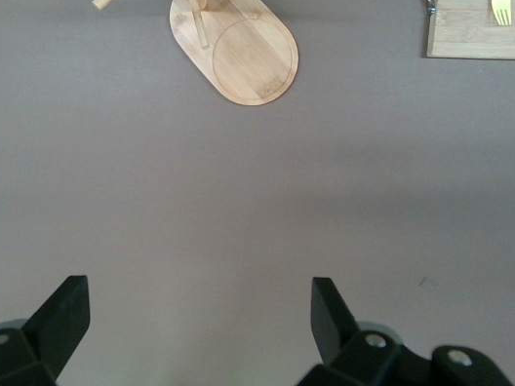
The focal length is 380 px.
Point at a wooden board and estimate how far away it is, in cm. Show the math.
Pixel: (250, 61)
Edge pixels: (200, 69), (267, 9)
Apparent span = sqrt((267 - 200)^2 + (69 - 9)^2) = 90 px
Actual span ≈ 13.4 cm
Distance = focal length * actual span / apparent span = 380 * 13.4 / 90 = 56.6 cm
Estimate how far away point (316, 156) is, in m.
0.596
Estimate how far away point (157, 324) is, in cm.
65.0
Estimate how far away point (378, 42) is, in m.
0.566
